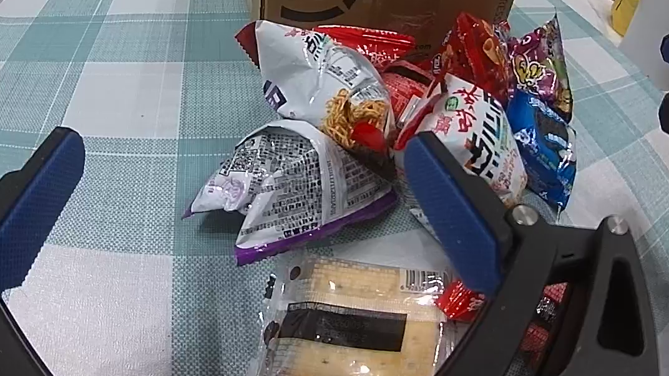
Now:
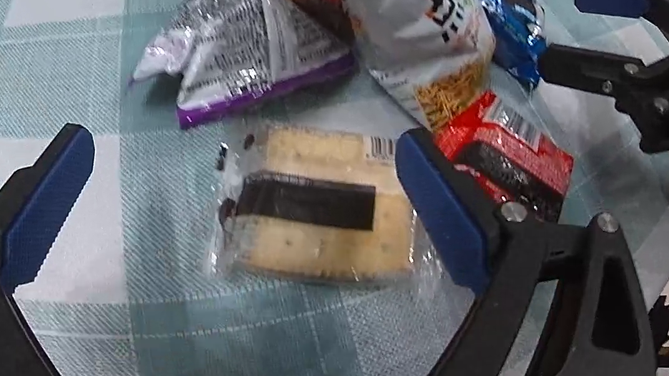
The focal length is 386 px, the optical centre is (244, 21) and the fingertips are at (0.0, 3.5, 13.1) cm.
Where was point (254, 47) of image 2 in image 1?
[309, 195]
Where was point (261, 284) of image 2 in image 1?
out of view
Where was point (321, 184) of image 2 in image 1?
[358, 313]
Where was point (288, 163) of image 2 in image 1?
[329, 294]
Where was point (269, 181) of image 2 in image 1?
[312, 309]
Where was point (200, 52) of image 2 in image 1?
[260, 201]
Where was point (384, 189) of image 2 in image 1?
[414, 316]
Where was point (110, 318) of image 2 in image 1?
out of view
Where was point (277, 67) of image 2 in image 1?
[327, 211]
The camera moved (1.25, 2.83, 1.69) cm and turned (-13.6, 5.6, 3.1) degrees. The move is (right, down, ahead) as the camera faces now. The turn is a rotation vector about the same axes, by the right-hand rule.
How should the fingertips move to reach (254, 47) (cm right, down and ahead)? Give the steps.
Match in image 1: (309, 195)
Lens distortion: too large to triangulate
Depth ~ 17.2 cm
Right of the camera = (x - centre x) * depth / focal length = (254 - 244) * 17.2 / 386 = 0.4 cm
Down from the camera = (y - centre y) * depth / focal length = (47 - 21) * 17.2 / 386 = 1.2 cm
Offset = (right, down, depth) - fingertips = (0.4, 1.2, 17.2) - (0.0, 3.5, 13.1) = (0.4, -2.3, 4.1) cm
Would closing now pinch that exact spot? no
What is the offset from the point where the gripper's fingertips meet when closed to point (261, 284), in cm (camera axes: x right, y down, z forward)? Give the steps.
Match in image 1: out of view, so can't triangulate
Depth ~ 13.9 cm
Right of the camera ~ 0.7 cm
Down from the camera ~ 11.5 cm
Offset = (right, down, depth) - fingertips = (0.7, 11.5, 13.9) - (0.0, 3.5, 13.1) = (0.7, 8.0, 0.8) cm
Would closing now pinch that exact spot? no
